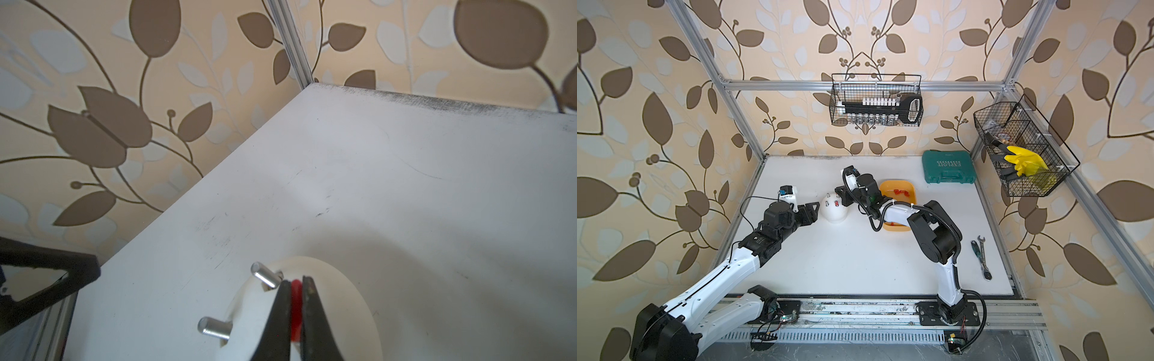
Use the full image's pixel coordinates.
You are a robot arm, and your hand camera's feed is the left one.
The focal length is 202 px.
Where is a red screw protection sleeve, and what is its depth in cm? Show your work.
Location: (296, 304)
Opposite edges: (296, 279), (296, 342)
Apparent size = 342 − 279 = 63 px
Actual size ≈ 2.4 cm
Distance from the camera = focal length × actual size ÷ apparent size = 202 × 2.4 ÷ 63 = 7.7 cm
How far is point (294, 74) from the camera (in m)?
0.618
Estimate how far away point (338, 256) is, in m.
0.245
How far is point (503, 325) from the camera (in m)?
0.159
